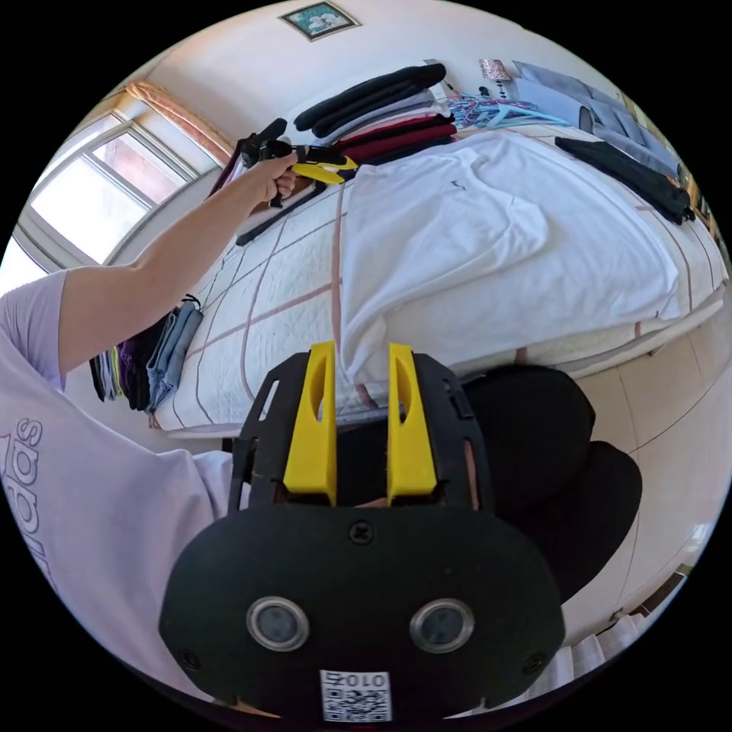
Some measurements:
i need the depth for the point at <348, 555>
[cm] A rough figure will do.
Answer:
It's roughly 4 centimetres from the lens.
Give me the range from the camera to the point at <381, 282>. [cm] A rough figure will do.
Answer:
The camera is 23 centimetres from the point at <381, 282>.
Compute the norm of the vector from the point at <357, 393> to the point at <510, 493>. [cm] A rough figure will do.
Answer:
I get 21 centimetres.
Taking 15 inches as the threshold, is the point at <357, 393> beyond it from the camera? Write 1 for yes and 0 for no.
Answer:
0
